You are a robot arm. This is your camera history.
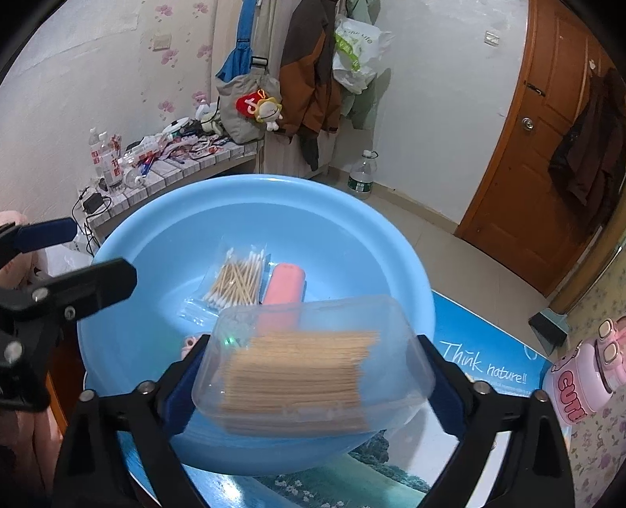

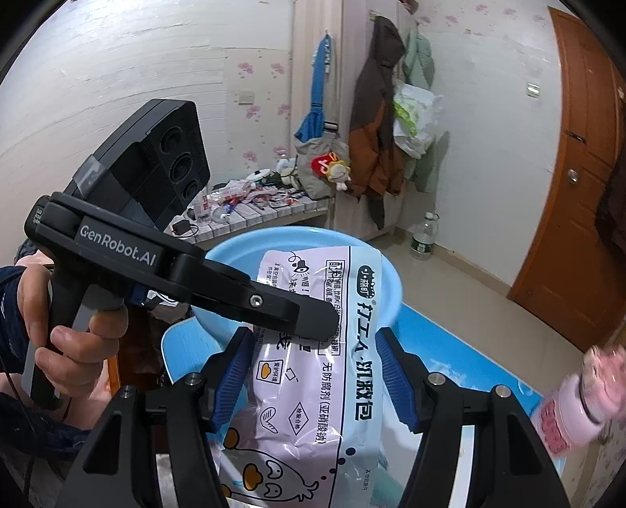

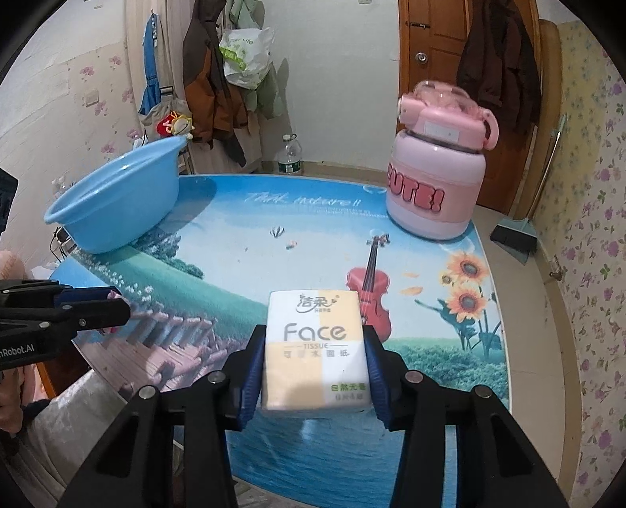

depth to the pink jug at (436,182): 19.3 centimetres
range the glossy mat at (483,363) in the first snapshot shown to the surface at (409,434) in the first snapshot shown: 13.4 centimetres
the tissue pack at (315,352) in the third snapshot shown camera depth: 9.9 centimetres
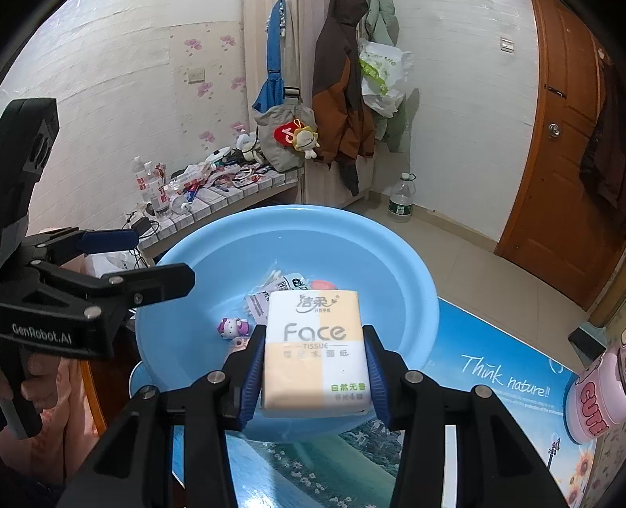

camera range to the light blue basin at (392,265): 23.1 centimetres
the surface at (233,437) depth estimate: 16.0 centimetres
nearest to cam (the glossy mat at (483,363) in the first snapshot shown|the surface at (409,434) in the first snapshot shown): The surface at (409,434) in the first snapshot shown
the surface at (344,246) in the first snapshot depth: 23.4 centimetres
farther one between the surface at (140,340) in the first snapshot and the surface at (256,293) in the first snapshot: The surface at (256,293) in the first snapshot
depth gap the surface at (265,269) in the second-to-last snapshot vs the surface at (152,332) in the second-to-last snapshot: 5.3 centimetres
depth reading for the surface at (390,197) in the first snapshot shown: 156.8 centimetres
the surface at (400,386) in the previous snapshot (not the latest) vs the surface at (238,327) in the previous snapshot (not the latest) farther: The surface at (238,327) in the previous snapshot (not the latest)
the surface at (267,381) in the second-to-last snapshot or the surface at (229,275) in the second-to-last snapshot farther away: The surface at (229,275) in the second-to-last snapshot
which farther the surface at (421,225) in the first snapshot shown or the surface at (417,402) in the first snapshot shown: The surface at (421,225) in the first snapshot shown
